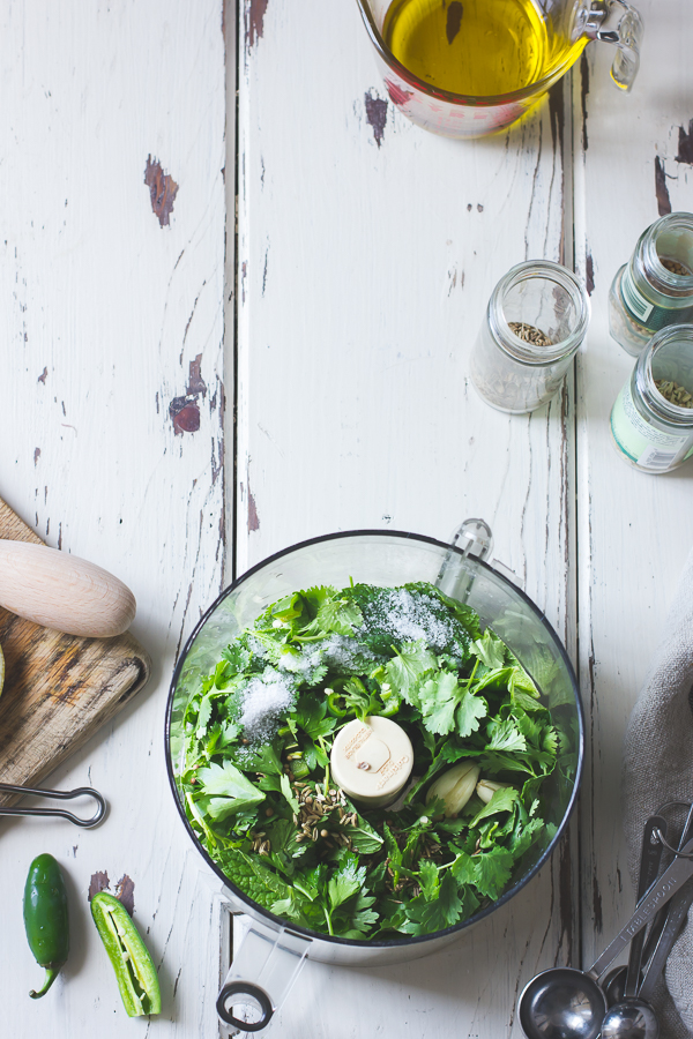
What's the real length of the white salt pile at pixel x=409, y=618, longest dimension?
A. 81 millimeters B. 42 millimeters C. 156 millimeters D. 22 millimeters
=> B
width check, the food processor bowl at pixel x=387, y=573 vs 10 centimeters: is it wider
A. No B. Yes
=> B
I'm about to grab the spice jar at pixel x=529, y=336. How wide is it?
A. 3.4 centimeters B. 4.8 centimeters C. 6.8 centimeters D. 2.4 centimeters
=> B
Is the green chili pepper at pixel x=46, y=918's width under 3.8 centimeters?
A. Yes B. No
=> A
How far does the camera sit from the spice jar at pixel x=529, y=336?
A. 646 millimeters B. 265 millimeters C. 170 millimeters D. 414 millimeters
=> A
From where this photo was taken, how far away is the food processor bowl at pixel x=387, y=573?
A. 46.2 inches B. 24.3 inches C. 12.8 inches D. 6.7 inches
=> B
